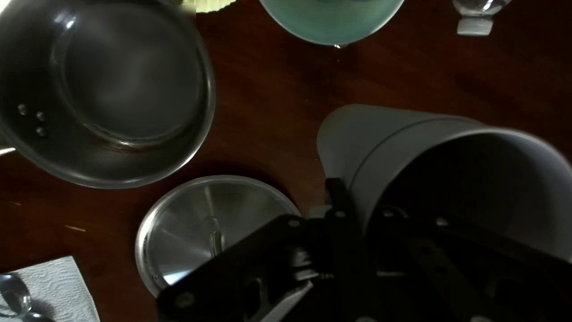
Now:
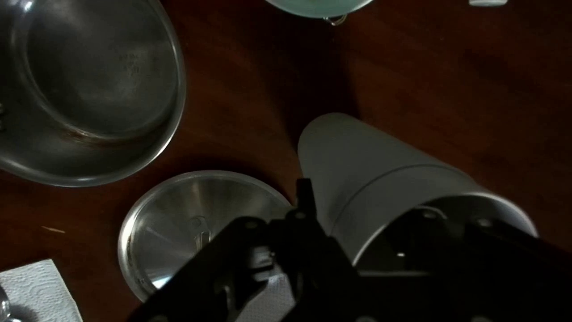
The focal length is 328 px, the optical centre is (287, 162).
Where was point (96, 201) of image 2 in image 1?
[117, 202]
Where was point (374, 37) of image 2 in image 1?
[374, 59]
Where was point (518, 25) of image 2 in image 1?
[499, 51]
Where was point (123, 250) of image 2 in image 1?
[140, 248]
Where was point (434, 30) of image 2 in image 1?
[427, 54]
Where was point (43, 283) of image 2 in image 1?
[62, 279]
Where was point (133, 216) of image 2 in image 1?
[150, 217]
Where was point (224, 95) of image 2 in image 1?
[239, 107]
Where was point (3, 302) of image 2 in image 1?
[25, 297]
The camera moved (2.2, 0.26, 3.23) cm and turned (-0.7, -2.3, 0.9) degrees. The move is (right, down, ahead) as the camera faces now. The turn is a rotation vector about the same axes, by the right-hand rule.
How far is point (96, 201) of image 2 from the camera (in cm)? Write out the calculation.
Match in image 1: (117, 202)
Lens distortion: small
With the camera's turn undone = (117, 202) rotated by (0.7, 2.3, -0.9) degrees = (134, 200)
Disparity in x = 134 - 96 = 38 px
Pixels from centre = 134 - 287 = -153 px
Depth = (focal length * move right - pixels from centre * move ahead) / disparity = (328 * 2.2 - (-153) * 3.23) / 38 = (721.6 - (-494.19)) / 38 = 1215.79 / 38 = 32.0 cm
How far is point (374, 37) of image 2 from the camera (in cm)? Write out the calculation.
Match in image 1: (374, 59)
Lens distortion: small
With the camera's turn undone = (374, 59) rotated by (0.7, 2.3, -0.9) degrees = (387, 52)
Disparity in y = 52 - 37 = 15 px
Pixels from centre = 52 - 162 = -110 px
Depth = (focal length * move down - pixels from centre * move ahead) / disparity = (328 * 0.26 - (-110) * 3.23) / 15 = (85.28 - (-355.3)) / 15 = 440.58 / 15 = 29.4 cm
